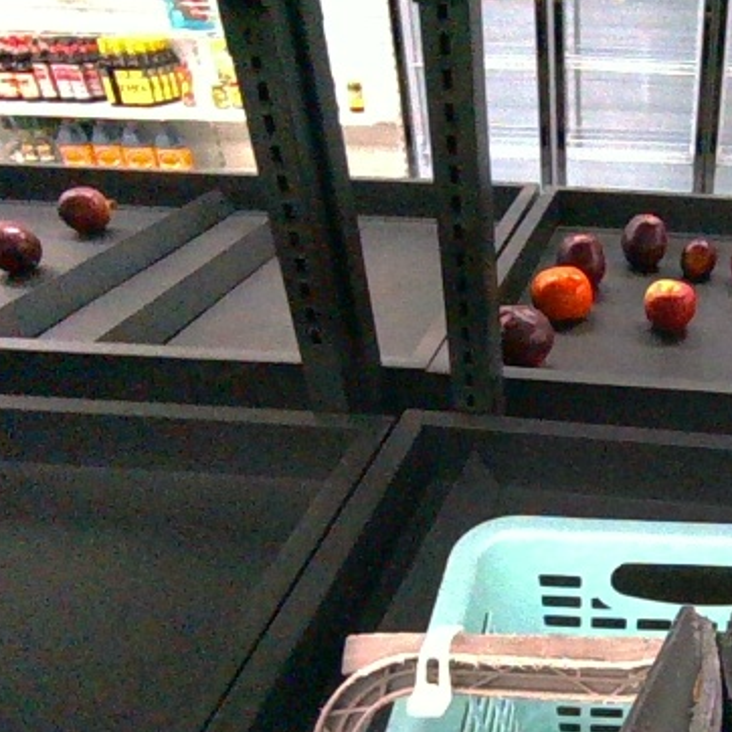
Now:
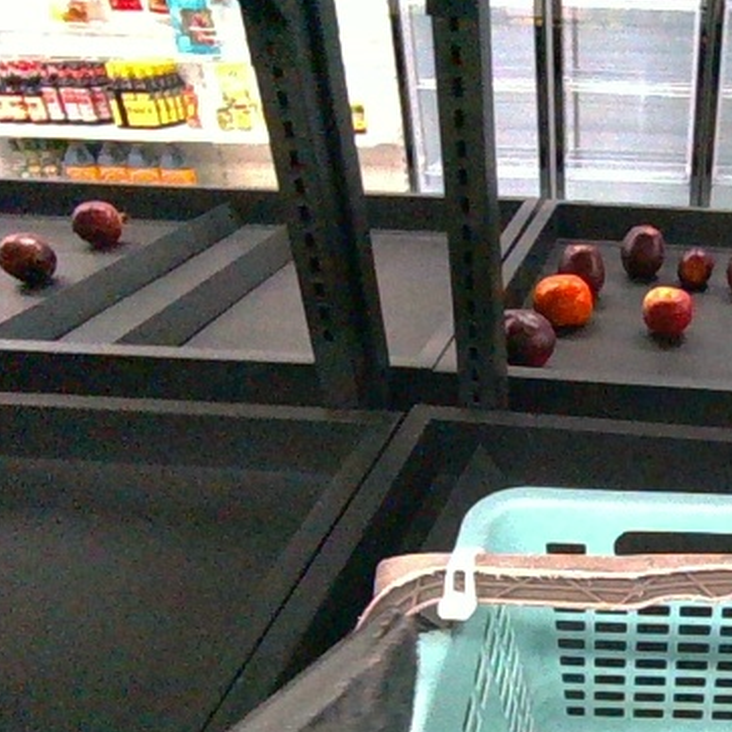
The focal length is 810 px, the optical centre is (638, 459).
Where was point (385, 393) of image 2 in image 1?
[375, 396]
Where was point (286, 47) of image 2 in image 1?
[266, 35]
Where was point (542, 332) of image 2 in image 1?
[540, 329]
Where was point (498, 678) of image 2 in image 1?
[487, 722]
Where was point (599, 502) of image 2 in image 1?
[595, 533]
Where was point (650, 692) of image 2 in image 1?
hidden
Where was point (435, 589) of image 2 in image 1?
[406, 677]
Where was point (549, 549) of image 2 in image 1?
[542, 584]
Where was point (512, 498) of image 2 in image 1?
[503, 528]
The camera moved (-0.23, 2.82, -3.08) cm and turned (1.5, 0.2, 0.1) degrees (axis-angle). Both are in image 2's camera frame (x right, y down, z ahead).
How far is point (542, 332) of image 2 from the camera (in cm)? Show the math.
Same point in image 1: (540, 329)
Lens distortion: small
Corrected for the turn = (540, 329) rotated by (-1.5, -0.2, -0.1) degrees = (537, 351)
Shift in y = 351 − 332 = 19 px
Pixels from centre = 351 − 459 = -108 px
Depth = (focal length × move down − pixels from centre × move ahead) / shift = (810 × 2.82 − (-108) × (-3.08)) / 19 = (2284.2 − 332.64) / 19 = 1951.56 / 19 = 102.7 cm
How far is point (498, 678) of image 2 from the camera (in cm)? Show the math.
Same point in image 1: (487, 722)
Lens distortion: small
Corrected for the turn = (487, 722) rotated by (-1.5, -0.2, -0.1) degrees = (483, 746)
Shift in y = 746 − 678 = 68 px
Pixels from centre = 746 − 459 = 287 px
Depth = (focal length × move down − pixels from centre × move ahead) / shift = (810 × 2.82 − 287 × (-3.08)) / 68 = (2284.2 − (-883.96)) / 68 = 3168.16 / 68 = 46.6 cm
